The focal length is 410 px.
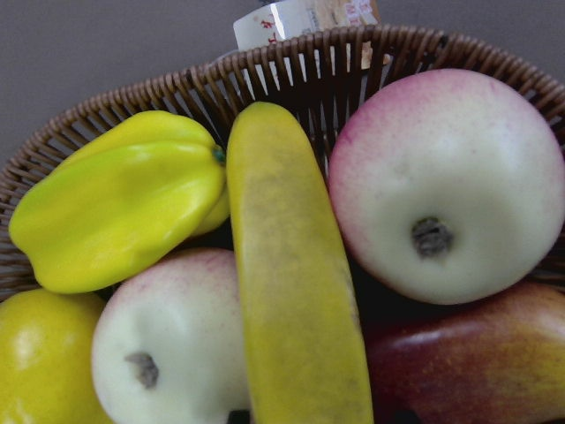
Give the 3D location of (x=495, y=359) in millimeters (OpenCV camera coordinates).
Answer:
(73, 51, 140)

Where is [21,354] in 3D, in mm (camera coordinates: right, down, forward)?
(-105, 58, 163)

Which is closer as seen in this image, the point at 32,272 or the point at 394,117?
the point at 394,117

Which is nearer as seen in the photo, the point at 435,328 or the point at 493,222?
the point at 493,222

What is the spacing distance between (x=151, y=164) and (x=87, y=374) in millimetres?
91

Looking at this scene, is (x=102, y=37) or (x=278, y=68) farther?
(x=102, y=37)

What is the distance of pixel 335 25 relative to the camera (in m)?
0.203

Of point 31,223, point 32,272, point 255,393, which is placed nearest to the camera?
point 255,393

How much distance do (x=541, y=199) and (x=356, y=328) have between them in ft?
0.222

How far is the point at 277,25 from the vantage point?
7.96 inches

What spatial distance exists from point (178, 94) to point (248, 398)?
0.428 ft

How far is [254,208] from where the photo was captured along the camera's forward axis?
140mm

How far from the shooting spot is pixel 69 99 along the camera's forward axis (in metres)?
0.241

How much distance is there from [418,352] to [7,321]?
0.547ft

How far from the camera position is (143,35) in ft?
0.755

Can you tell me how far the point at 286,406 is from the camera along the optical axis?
0.391ft

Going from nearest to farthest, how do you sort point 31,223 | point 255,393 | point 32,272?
1. point 255,393
2. point 31,223
3. point 32,272

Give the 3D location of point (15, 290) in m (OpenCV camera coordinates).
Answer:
(-0.141, 0.042, 0.214)

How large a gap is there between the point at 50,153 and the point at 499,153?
0.195 metres

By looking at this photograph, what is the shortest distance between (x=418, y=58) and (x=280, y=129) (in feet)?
0.204

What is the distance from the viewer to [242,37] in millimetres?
208

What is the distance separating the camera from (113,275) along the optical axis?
0.161 m

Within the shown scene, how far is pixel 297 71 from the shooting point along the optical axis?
174 mm
